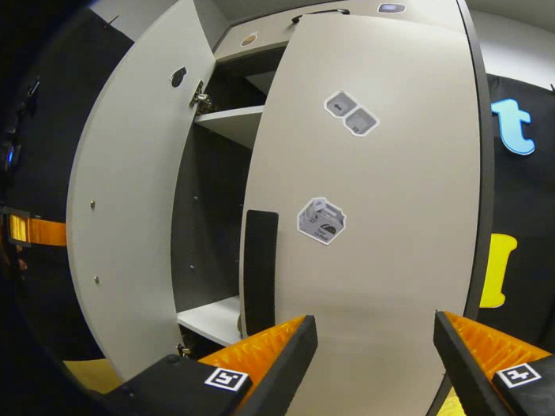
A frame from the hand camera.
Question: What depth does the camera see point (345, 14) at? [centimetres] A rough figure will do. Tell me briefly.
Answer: Seen from the camera, point (345, 14) lies at a depth of 33 cm.

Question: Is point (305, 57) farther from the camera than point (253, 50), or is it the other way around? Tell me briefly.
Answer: Checking point (305, 57) against point (253, 50), the farther from the camera turns out to be point (253, 50).

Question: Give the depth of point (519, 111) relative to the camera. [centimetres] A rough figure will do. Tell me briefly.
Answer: From where the picture was taken, point (519, 111) is about 58 cm away.

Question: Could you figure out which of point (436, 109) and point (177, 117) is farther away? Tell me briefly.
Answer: Between point (177, 117) and point (436, 109), the one that lies farther from the camera is point (177, 117).

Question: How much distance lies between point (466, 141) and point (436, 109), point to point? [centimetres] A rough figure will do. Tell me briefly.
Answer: Point (466, 141) and point (436, 109) sit about 6 cm from each other.

